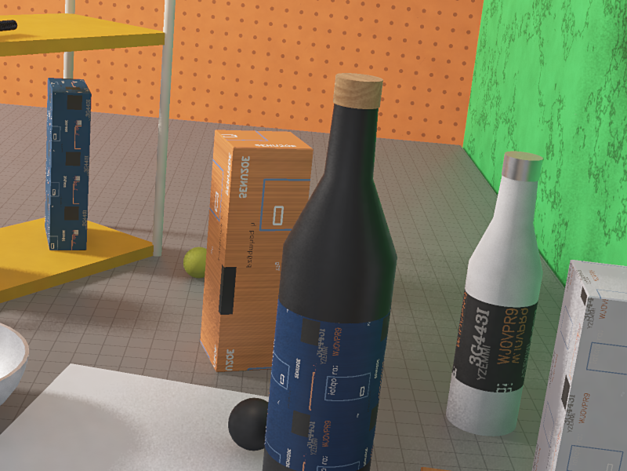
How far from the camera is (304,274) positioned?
652mm

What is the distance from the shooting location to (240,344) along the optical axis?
0.912m

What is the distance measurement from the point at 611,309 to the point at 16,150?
120.2cm

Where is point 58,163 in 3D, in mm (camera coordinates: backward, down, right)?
(-1107, -77, -275)

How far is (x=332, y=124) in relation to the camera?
0.649m

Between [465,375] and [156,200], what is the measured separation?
0.472 metres

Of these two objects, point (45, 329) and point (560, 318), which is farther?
point (45, 329)

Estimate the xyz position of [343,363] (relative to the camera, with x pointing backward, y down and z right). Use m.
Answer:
(-0.664, 0.083, 0.019)

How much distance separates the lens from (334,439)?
0.680m

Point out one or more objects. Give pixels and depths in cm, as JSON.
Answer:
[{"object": "box", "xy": [249, 242], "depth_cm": 88.4}]

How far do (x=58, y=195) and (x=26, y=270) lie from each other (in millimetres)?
96

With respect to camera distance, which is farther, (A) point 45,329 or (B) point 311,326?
(A) point 45,329

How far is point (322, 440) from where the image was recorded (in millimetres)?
680

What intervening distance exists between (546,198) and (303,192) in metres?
0.571

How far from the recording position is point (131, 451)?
77.0 cm

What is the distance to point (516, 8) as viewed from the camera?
1626mm

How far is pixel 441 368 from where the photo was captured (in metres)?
0.970

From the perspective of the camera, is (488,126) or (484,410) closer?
(484,410)
